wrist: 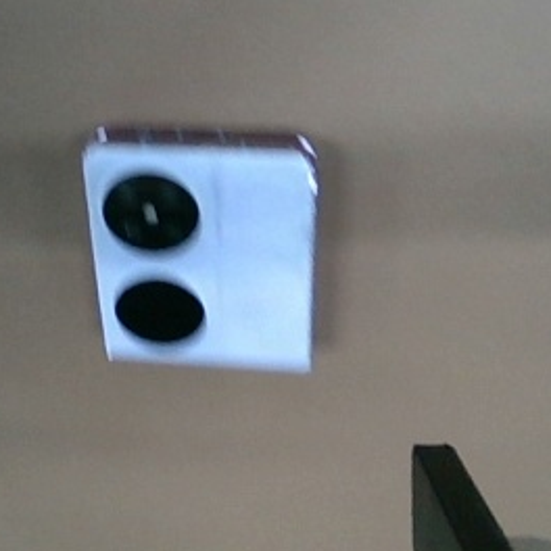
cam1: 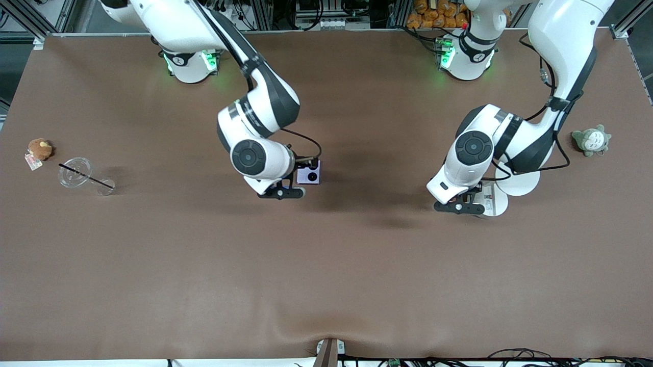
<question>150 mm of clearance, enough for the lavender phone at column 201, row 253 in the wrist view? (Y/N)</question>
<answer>Y</answer>
